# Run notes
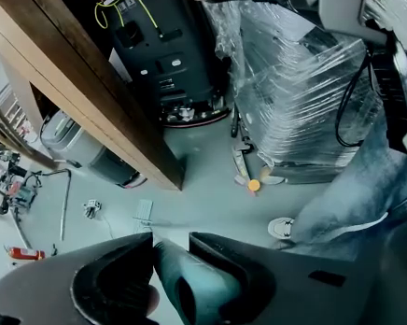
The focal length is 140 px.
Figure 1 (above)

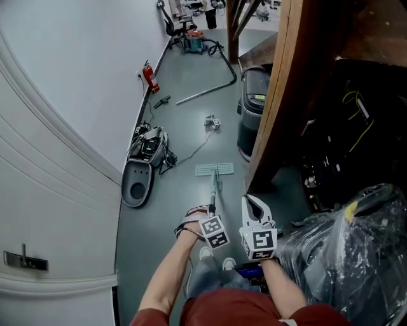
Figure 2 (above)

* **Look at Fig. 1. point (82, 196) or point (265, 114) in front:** Point (265, 114)
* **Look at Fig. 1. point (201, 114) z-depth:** 1252 millimetres
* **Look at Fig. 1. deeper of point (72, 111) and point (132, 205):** Point (132, 205)
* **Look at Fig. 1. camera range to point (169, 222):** 969 millimetres
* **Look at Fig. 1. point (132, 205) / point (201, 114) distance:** 1016 millimetres
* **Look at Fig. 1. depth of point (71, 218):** 1095 millimetres
